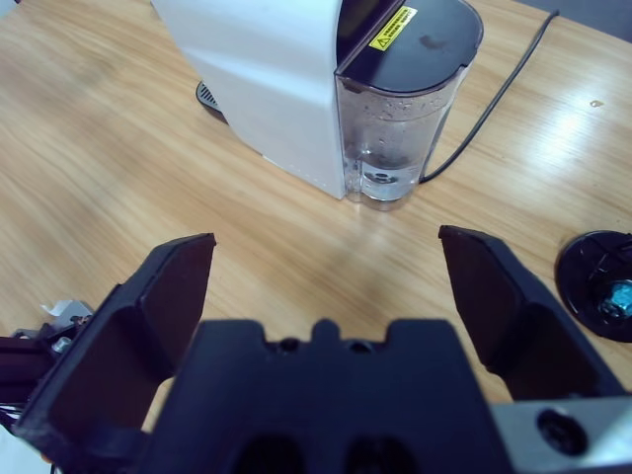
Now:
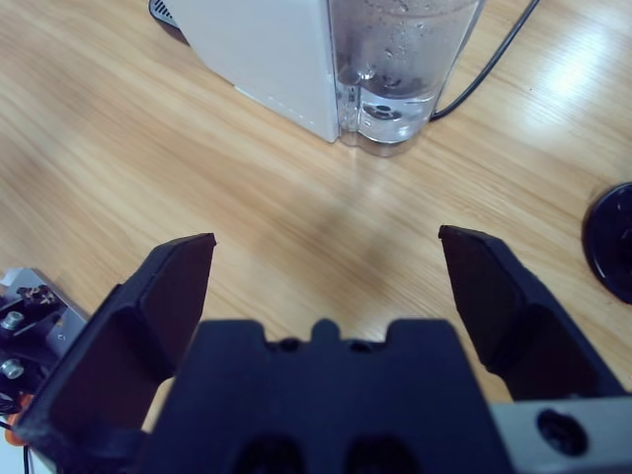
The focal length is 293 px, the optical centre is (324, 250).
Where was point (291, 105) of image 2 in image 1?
[308, 170]
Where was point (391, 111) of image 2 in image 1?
[388, 177]
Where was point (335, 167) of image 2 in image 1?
[342, 219]
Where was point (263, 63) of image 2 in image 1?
[287, 141]
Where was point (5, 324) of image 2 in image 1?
[56, 347]
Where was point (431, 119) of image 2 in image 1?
[420, 182]
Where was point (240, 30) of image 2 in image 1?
[272, 119]
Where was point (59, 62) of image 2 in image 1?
[116, 131]
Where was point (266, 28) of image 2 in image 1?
[292, 120]
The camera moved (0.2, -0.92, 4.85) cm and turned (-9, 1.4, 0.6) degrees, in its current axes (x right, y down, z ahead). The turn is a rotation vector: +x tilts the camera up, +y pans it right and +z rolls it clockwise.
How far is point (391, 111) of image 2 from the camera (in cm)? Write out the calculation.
In image 1: (388, 177)
Lens distortion: small
Without the rotation = (388, 177) rotated by (9, -1.4, -0.6) degrees = (383, 126)
Shift in y = 126 - 111 = 15 px
Pixels from centre = 126 - 250 = -124 px
Depth = (focal length · move down - pixels from centre · move ahead) / shift = (293 · (-0.92) - (-124) · 4.85) / 15 = (-269.56 - (-601.4)) / 15 = 331.84 / 15 = 22.1 cm
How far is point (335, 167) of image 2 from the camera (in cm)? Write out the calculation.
In image 1: (342, 219)
Lens distortion: small
Without the rotation = (342, 219) rotated by (9, -1.4, -0.6) degrees = (335, 171)
Shift in y = 171 - 167 = 4 px, too small to triangulate
Estimated depth ≈ 28.3 cm
